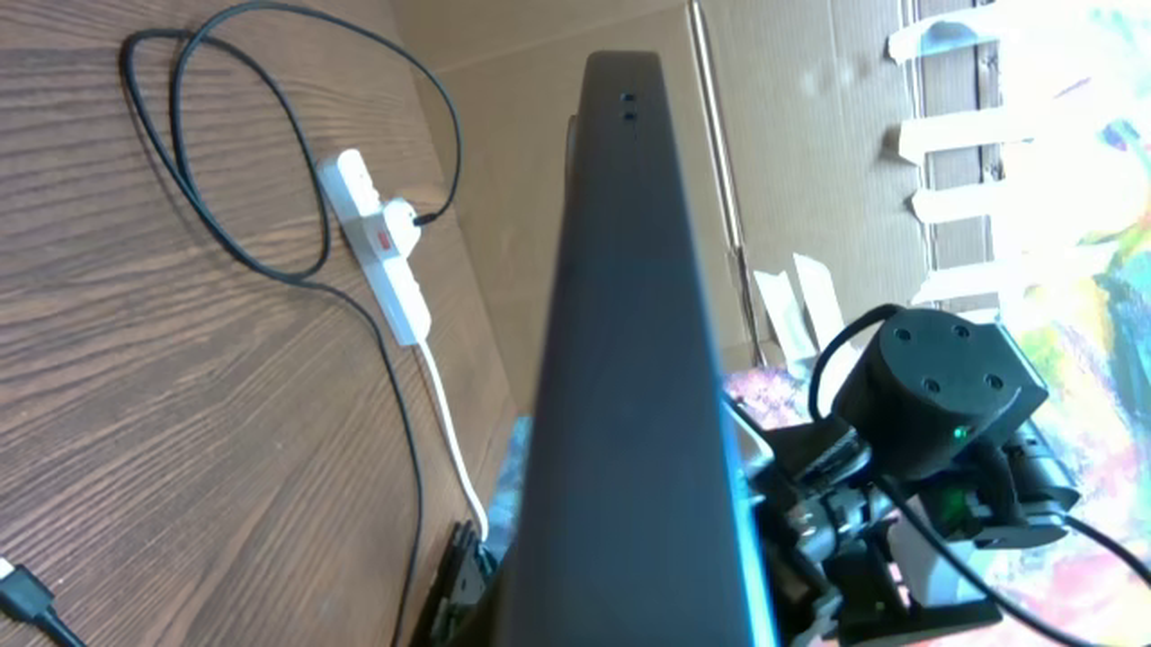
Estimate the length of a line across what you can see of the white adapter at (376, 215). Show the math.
Real span ≈ 19.9 cm
Opposite edges: (344, 150), (429, 323)
Span in pixels = √((429 − 344)² + (323 − 150)²) = 193 px
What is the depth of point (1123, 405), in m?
1.042
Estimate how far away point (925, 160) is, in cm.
92.1
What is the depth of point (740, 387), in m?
1.052
